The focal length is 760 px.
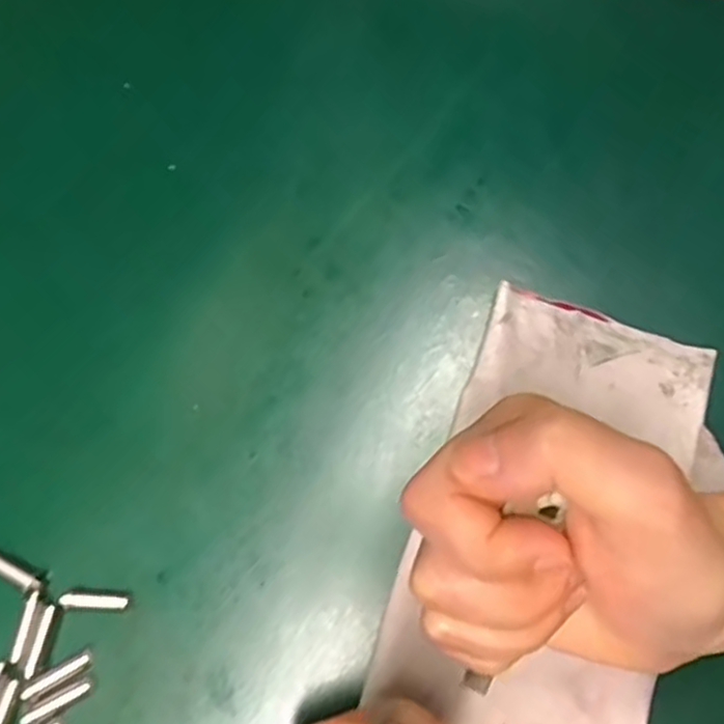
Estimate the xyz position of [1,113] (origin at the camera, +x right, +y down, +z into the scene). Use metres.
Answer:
(-0.148, -0.103, 0.321)

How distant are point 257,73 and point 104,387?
0.151m

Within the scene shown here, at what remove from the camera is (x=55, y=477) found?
28.9cm

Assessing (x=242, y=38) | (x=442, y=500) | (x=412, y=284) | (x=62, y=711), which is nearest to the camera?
(x=442, y=500)

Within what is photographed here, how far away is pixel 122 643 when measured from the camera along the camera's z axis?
0.258 m

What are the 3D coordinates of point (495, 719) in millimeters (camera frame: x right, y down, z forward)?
(43, 112, 243)

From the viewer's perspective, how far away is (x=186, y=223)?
316 mm

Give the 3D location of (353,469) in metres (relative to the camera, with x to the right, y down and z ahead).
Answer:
(-0.002, 0.037, 0.269)

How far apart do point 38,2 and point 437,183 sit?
185 mm

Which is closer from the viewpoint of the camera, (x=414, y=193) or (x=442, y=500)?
(x=442, y=500)

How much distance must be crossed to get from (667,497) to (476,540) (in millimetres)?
44

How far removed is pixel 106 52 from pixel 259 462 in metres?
0.192

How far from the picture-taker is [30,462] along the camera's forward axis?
0.963 feet

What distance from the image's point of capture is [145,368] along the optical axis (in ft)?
0.988

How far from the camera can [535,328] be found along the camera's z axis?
0.915 feet

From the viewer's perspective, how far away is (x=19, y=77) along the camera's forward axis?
12.70 inches

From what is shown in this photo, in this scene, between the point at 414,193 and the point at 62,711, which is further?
the point at 414,193

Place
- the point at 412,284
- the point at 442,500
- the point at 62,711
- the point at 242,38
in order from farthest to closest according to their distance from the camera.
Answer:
the point at 242,38 → the point at 412,284 → the point at 62,711 → the point at 442,500

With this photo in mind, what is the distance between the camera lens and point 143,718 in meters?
0.253

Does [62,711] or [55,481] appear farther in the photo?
[55,481]

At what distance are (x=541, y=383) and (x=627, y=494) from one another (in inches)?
4.48

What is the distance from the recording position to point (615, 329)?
0.275 m
